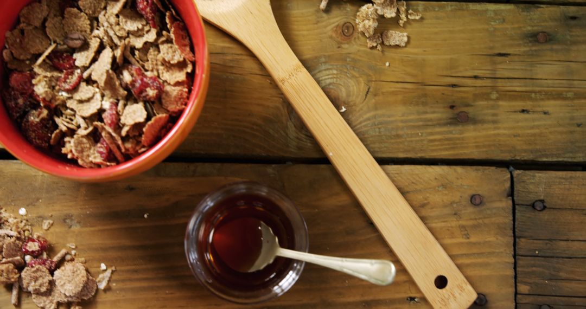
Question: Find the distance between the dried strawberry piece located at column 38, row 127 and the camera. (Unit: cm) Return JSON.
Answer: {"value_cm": 45.5}

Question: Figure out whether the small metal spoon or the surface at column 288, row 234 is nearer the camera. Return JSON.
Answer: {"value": "small metal spoon"}

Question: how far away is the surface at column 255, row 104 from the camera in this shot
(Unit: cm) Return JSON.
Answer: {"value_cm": 52.7}

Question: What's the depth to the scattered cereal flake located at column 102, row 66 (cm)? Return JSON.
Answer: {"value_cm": 45.4}

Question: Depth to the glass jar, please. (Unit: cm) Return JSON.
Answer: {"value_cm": 52.4}

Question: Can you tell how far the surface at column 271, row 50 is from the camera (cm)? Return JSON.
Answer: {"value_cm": 51.4}

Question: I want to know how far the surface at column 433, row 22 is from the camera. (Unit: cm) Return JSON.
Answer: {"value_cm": 54.1}

